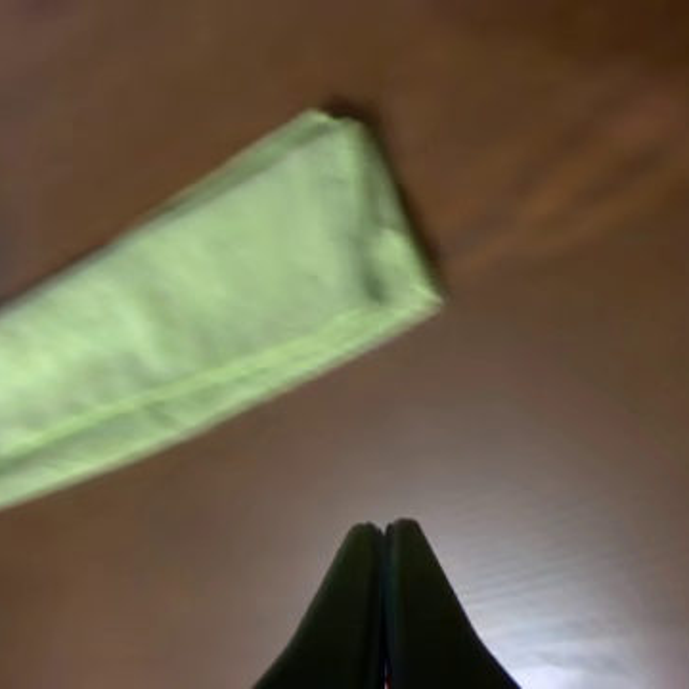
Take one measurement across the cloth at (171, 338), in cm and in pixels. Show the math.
Actual size ≈ 10.4 cm
Edges: (122, 240), (214, 423)
Size in pixels = sqrt((214 - 122)^2 + (423 - 240)^2) = 205 px
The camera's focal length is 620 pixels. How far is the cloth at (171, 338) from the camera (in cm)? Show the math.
Depth = focal length * actual size / size in pixels = 620 * 10.4 / 205 = 31.5 cm
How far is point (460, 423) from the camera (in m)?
0.281
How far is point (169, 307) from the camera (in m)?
0.311
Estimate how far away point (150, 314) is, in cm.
31.6
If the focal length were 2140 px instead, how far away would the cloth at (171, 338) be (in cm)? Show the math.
Depth = focal length * actual size / size in pixels = 2140 * 10.4 / 205 = 108.6 cm
